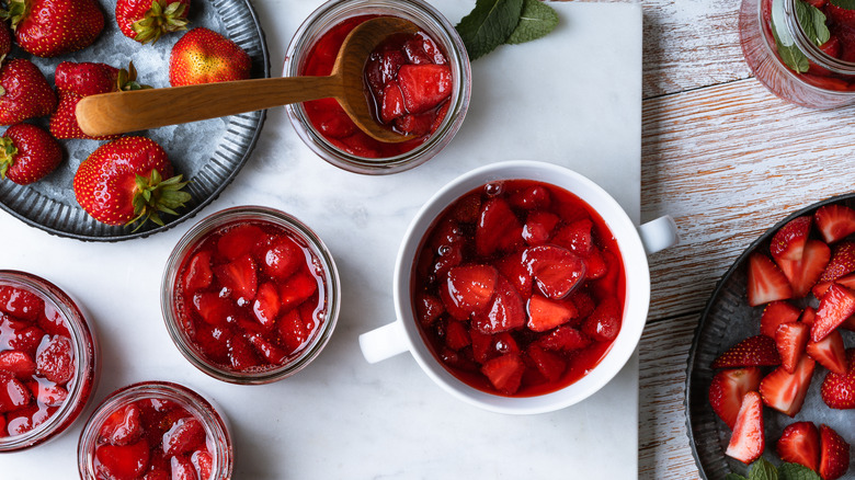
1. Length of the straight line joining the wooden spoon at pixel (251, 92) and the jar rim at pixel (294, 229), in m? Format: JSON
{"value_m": 0.072}
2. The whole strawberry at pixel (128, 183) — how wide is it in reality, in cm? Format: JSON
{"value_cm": 4.0}
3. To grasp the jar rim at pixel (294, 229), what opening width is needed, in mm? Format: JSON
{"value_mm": 83}
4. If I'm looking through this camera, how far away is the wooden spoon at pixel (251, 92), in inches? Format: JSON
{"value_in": 19.0}
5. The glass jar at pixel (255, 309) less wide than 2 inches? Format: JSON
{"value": false}
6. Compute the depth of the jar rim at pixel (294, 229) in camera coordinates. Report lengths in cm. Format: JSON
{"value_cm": 52.1}
